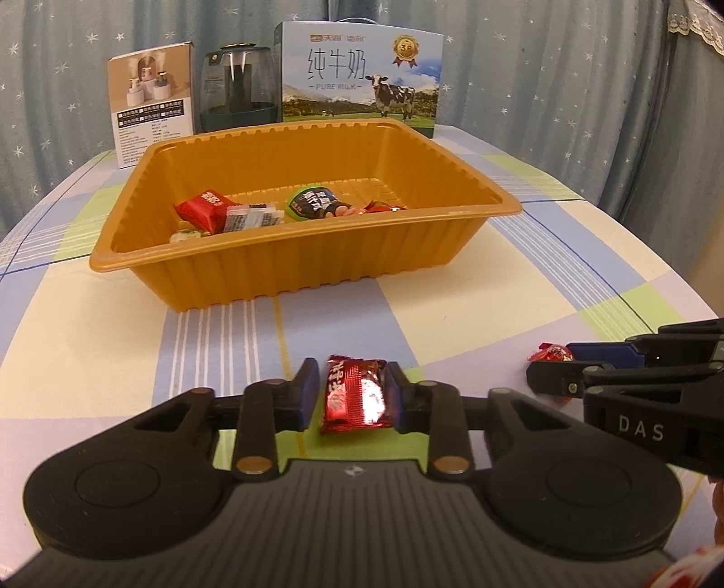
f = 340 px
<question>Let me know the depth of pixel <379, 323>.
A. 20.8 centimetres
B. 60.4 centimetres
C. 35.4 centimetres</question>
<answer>A</answer>
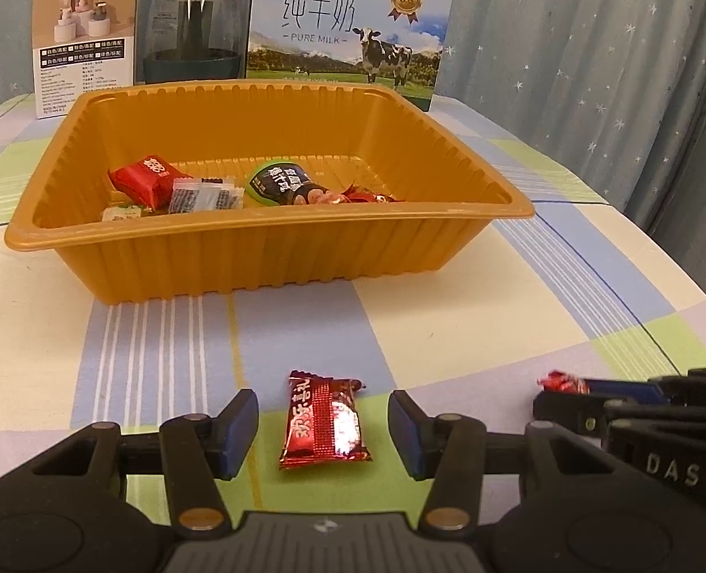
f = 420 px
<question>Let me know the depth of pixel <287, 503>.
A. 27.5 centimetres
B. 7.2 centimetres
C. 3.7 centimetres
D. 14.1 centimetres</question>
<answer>D</answer>
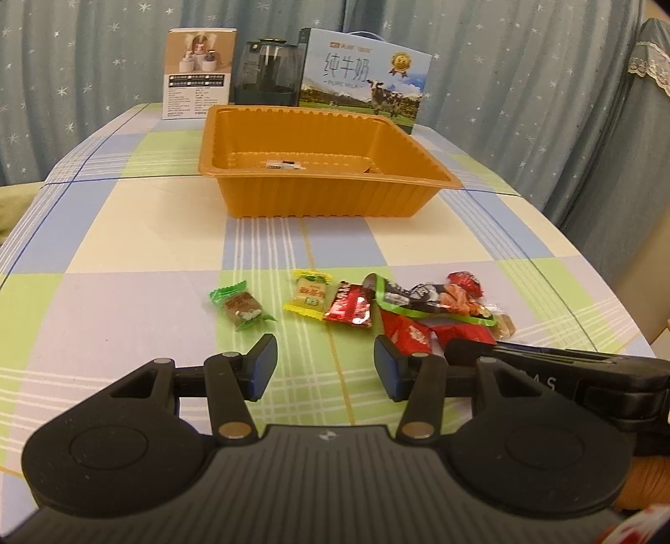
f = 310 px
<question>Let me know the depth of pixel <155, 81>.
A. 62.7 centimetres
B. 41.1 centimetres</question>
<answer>A</answer>
